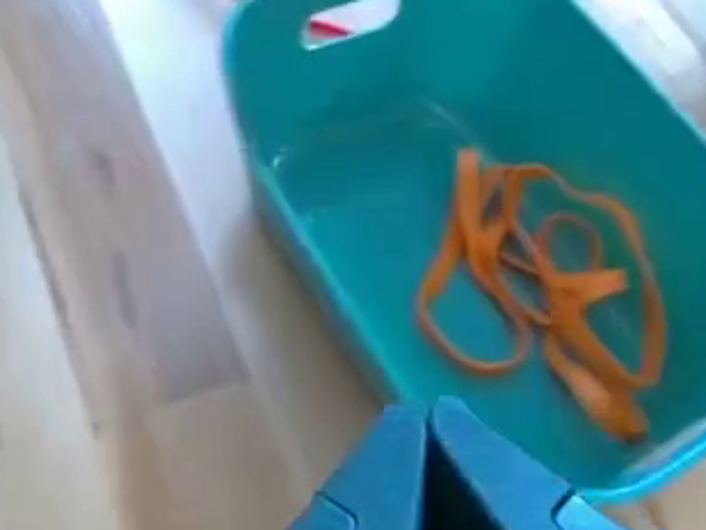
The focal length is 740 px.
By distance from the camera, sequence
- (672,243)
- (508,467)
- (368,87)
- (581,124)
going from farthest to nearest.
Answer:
(368,87), (581,124), (672,243), (508,467)

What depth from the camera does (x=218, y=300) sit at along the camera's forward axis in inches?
8.50

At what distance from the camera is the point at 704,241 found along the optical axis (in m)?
0.195

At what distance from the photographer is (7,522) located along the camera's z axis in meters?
0.176

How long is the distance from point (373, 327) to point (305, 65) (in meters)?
0.085

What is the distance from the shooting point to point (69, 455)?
18.7 centimetres

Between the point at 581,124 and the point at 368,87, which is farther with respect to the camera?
the point at 368,87

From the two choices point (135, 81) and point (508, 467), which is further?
point (135, 81)

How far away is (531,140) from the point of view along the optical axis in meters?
0.241

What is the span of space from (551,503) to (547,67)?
0.185m

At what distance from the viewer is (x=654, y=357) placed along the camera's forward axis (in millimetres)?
213

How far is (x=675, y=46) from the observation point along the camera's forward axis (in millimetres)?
307

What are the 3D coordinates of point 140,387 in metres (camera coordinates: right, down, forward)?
(-0.057, 0.033, 0.199)

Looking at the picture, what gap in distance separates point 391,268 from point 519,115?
0.067m

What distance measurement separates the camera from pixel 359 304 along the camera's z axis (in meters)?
0.219

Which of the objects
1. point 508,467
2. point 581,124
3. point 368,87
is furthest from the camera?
point 368,87

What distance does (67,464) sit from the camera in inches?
7.29

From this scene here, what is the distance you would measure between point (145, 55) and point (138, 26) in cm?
1.5

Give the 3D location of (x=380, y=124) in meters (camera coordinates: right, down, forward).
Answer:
(0.009, -0.047, 0.254)

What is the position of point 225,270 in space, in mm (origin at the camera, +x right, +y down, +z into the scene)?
(-38, 2, 221)

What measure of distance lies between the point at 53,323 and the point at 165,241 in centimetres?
4.0

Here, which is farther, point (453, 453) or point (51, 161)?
point (51, 161)

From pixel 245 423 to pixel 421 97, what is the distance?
127 mm
